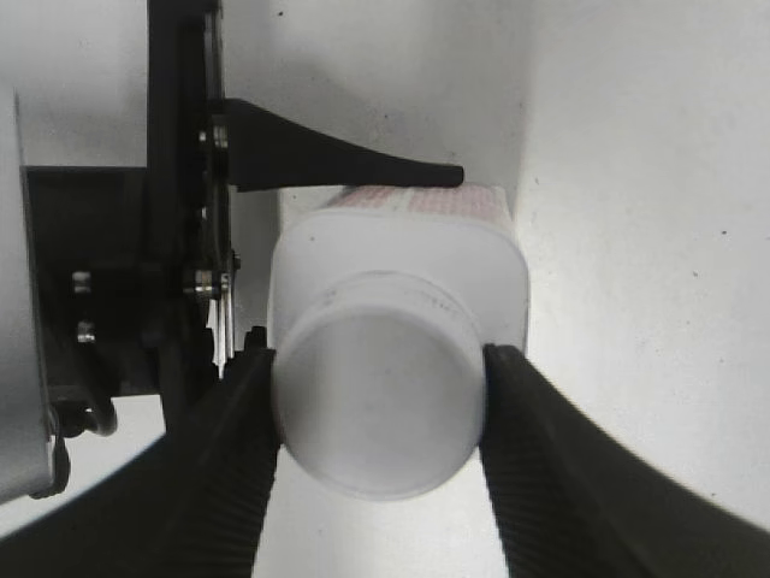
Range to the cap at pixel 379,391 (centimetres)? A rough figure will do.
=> 10
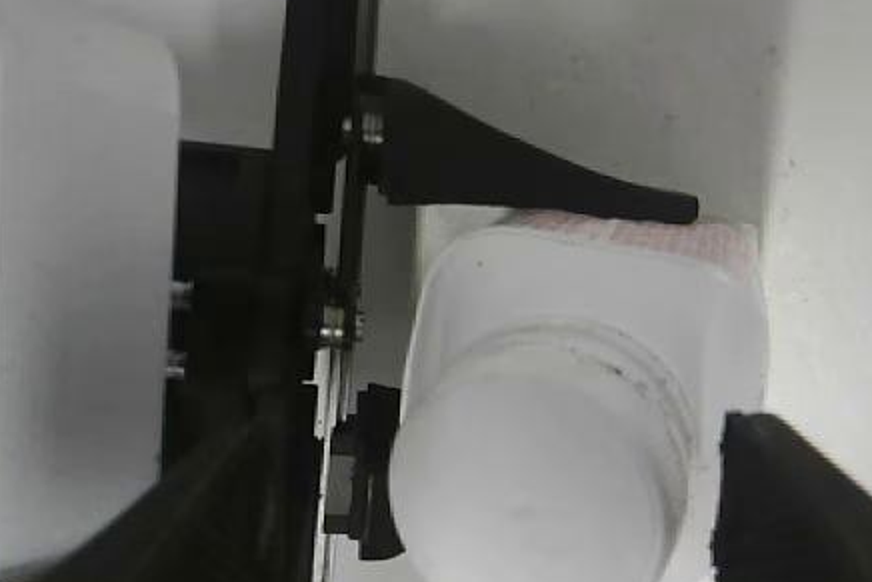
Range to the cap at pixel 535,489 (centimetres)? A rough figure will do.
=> 12
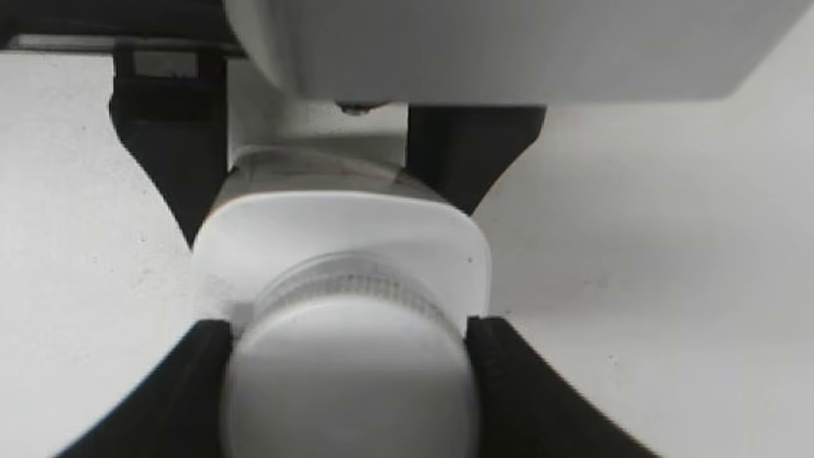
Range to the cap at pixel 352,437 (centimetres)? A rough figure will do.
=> 10
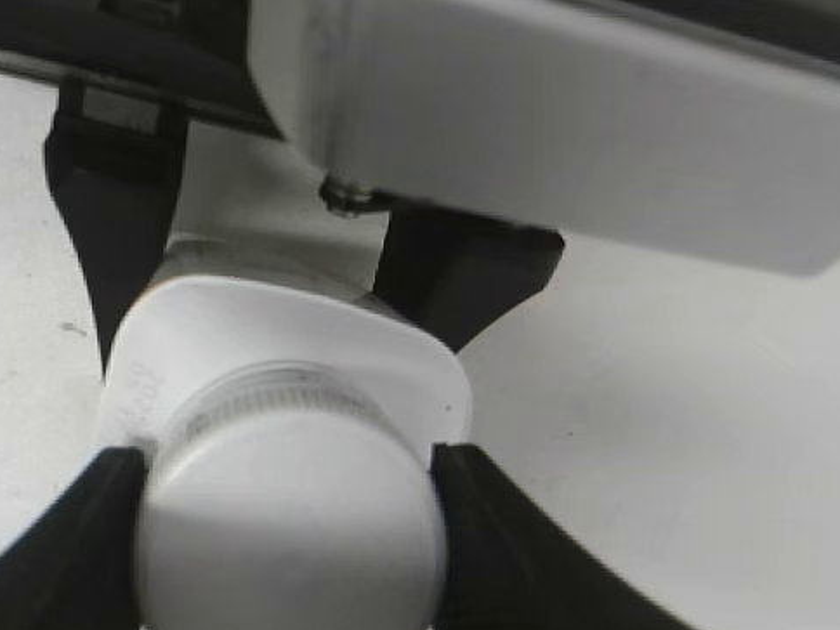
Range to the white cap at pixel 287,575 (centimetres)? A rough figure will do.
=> 9
